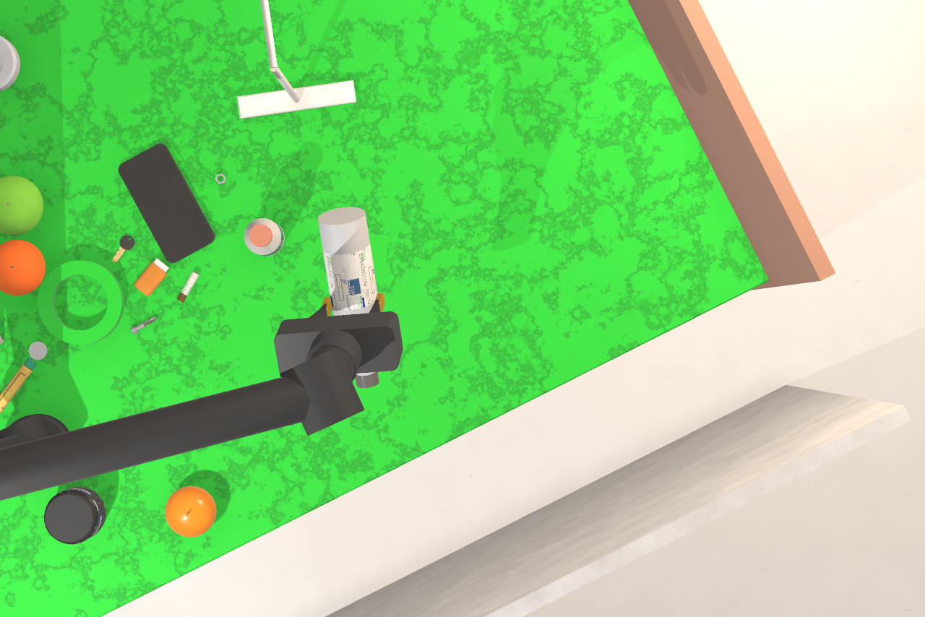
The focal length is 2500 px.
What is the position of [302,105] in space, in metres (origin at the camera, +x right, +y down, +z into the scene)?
(-0.218, -0.276, 3.402)

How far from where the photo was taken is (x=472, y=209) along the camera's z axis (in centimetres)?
341.3

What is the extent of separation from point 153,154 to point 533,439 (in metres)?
0.913

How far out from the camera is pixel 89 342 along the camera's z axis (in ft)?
11.114

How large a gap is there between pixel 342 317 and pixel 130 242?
489mm

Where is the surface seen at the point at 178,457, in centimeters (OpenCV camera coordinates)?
(-38.7, 20.4, 341.0)

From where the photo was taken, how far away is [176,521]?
3.351 meters

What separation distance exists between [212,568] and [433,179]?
36.13 inches

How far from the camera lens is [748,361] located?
13.177 feet

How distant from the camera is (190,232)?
340.5cm

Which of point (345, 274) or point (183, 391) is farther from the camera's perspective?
point (183, 391)

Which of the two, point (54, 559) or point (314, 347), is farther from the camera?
point (54, 559)

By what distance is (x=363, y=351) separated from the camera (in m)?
3.015

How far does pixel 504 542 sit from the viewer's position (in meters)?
3.730

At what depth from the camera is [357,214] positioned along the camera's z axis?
3.118 m

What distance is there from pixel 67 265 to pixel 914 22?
4.814 feet

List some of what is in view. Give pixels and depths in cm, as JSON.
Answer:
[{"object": "bolt", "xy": [142, 325], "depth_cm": 340.4}]

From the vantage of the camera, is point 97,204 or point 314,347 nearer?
point 314,347
